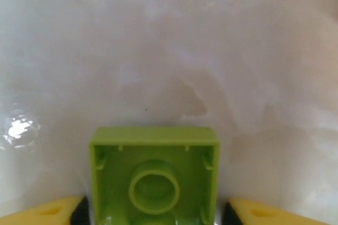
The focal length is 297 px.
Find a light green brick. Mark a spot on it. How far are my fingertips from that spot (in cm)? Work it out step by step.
Where the fingertips would meet: pixel (157, 210), depth ≈ 9.4 cm
Light green brick: pixel (153, 208), depth ≈ 8.1 cm
Ahead = object depth − fingertip depth = 8.1 − 9.4 = -1.3 cm
Right of the fingertips ≈ -0.1 cm
Down from the fingertips ≈ -0.5 cm
Distance = √(ahead² + right² + down²) = √((-1.3)² + (-0.1)² + (-0.5)²) = 1.4 cm
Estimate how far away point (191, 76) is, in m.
0.08
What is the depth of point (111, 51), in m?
0.08
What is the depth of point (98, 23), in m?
0.08
